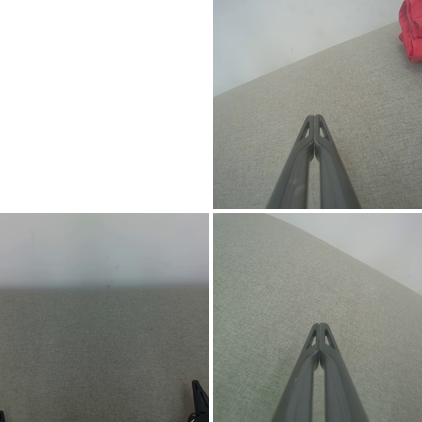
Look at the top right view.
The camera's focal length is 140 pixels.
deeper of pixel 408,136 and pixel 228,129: Pixel 228,129
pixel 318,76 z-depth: 0.282 m
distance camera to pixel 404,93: 0.175 m
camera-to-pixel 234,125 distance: 0.267 m
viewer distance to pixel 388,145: 0.140 m
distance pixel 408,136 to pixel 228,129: 0.290 m
